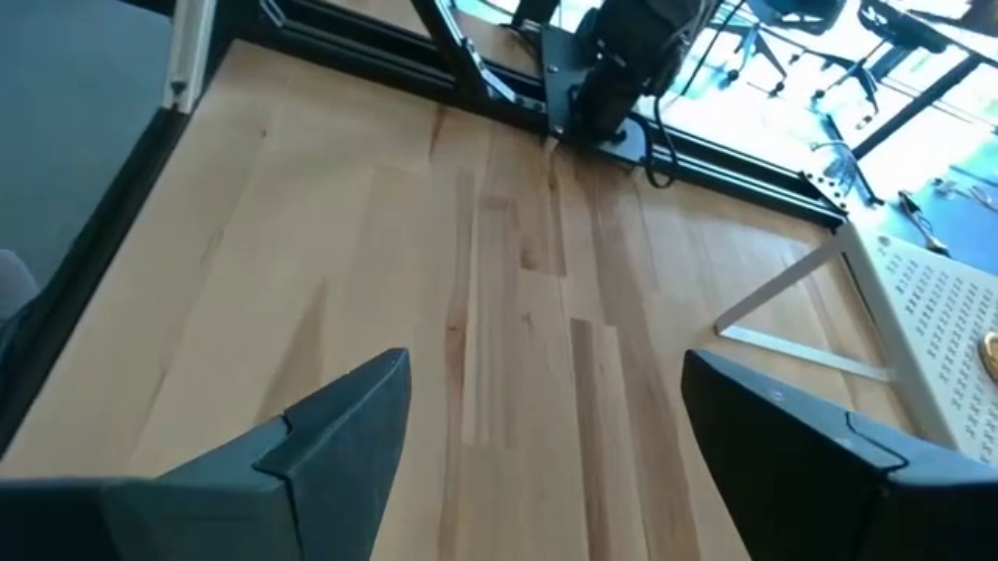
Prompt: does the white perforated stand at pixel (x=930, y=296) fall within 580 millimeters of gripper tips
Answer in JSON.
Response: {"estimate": true}

